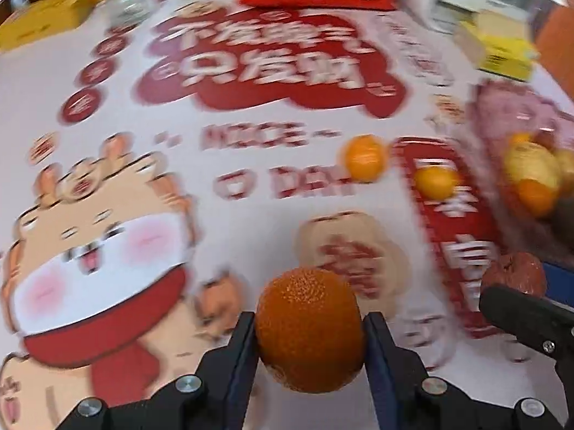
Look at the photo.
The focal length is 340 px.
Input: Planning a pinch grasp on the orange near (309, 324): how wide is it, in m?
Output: 0.033 m, roughly.
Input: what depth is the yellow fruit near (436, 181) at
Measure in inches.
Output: Around 10.7 in.
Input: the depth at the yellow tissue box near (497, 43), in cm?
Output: Its depth is about 42.4 cm.
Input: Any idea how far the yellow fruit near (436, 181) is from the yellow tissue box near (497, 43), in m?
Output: Just about 0.376 m.
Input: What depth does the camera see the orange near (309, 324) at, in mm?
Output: 97 mm, roughly.
